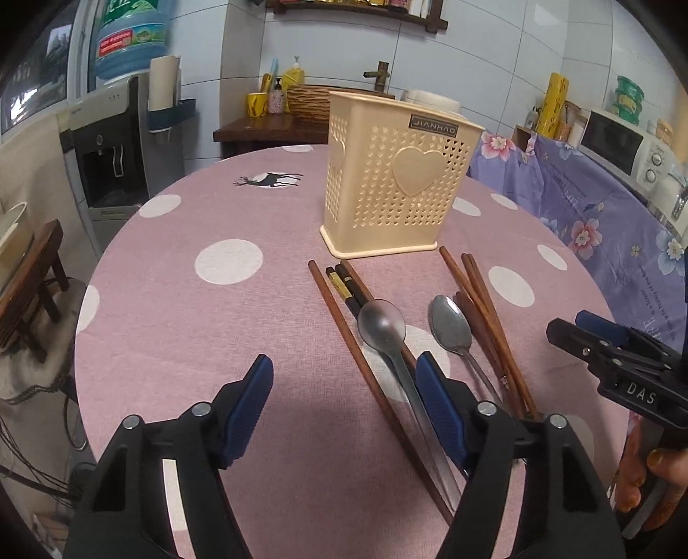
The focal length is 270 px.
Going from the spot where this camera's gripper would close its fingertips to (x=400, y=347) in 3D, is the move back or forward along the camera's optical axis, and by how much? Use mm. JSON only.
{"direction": "forward", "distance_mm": 49}

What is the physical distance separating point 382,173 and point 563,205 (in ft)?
3.187

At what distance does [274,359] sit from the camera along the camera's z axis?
6.94 inches

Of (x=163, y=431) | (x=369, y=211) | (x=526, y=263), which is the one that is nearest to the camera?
(x=163, y=431)

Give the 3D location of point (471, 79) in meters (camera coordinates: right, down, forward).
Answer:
(0.595, -0.982, 0.837)

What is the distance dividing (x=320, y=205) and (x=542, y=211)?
989mm

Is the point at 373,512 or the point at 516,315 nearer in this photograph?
the point at 373,512

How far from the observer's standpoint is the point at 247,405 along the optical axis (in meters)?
0.083

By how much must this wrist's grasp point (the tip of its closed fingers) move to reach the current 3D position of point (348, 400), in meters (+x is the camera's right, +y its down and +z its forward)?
(0.002, 0.039, 0.032)

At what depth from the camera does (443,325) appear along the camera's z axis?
202 mm

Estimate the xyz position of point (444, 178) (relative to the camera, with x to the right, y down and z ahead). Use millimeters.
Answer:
(98, -108, 229)

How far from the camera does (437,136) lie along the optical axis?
0.190 m

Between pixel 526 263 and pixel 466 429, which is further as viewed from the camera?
pixel 526 263

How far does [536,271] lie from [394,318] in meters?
0.278

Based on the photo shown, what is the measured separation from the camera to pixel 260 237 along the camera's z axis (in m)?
0.273

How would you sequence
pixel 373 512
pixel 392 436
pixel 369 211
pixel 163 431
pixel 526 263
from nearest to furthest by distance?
1. pixel 163 431
2. pixel 373 512
3. pixel 392 436
4. pixel 369 211
5. pixel 526 263

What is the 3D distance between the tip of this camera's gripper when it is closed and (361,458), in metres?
0.069

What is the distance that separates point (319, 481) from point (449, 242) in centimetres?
30.3

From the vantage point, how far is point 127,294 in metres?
0.191

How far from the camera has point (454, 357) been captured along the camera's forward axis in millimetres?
196

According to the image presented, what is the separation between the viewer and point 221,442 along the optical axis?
0.205 feet

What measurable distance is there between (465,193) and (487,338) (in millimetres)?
381

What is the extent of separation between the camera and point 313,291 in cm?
22.8

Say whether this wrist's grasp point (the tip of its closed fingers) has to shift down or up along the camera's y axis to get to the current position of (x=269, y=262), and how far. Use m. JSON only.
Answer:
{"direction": "up", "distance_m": 0.060}

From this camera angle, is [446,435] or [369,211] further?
[369,211]

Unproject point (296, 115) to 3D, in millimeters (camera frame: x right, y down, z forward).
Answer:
(-162, -587, 744)

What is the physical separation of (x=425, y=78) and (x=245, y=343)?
4.218 ft
